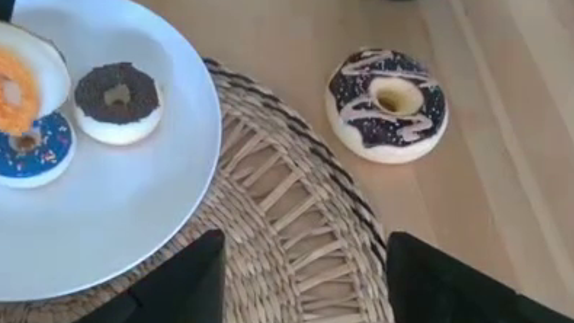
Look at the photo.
### Tell me if the chocolate-topped donut at <387, 102> is wider than 2 inches. (Y/N)
Y.

### Who's closer to the camera, the chocolate-topped donut at <387, 102> or the blue sprinkled donut at <25, 156>?
blue sprinkled donut

